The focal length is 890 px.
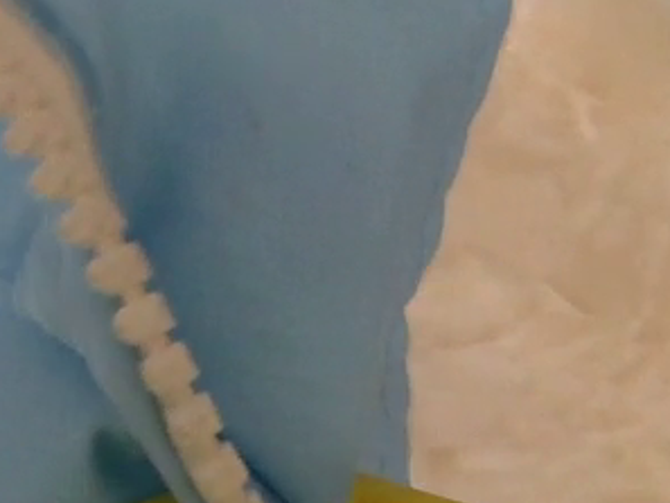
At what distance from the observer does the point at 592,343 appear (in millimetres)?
318

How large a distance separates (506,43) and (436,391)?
116 mm

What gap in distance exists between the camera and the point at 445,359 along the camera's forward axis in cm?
30.0

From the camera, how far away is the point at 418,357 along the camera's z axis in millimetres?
296

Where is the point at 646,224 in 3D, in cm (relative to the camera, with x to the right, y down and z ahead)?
(10.9, -1.0, 31.8)

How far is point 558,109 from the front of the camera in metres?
0.299

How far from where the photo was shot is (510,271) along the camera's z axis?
0.303m

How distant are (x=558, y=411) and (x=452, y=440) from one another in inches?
1.61

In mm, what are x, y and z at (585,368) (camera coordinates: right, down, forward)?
(87, 40, 319)

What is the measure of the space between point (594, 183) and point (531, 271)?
1.48 inches

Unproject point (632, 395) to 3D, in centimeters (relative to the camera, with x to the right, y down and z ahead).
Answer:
(10.5, 5.1, 32.8)

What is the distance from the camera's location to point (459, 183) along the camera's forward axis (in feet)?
0.956

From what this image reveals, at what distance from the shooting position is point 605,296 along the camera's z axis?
31.7 cm

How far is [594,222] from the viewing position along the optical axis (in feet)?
1.020

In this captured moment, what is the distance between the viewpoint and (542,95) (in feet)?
0.973
